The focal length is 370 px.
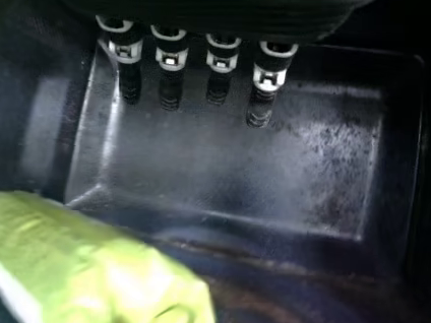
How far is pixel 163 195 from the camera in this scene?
342 mm

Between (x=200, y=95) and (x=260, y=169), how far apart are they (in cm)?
8.6

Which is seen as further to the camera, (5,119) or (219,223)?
(219,223)

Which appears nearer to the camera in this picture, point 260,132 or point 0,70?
point 0,70

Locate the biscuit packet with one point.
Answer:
(96, 281)

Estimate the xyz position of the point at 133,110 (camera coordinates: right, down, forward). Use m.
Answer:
(-0.080, -0.048, 0.355)

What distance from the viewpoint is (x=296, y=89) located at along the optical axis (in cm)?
31.2

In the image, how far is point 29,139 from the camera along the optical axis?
0.284 m

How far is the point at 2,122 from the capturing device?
0.827 feet

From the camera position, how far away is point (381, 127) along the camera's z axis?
0.290 meters

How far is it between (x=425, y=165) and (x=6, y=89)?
31.7 centimetres

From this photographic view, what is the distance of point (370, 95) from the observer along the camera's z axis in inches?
11.54

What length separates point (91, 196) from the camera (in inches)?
13.79

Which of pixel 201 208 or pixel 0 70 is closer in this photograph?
pixel 0 70

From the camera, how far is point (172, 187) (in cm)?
34.1

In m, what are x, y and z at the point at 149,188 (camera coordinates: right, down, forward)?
(-0.061, 0.026, 0.346)

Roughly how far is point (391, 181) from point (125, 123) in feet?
0.810

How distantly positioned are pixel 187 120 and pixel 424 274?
0.234 meters
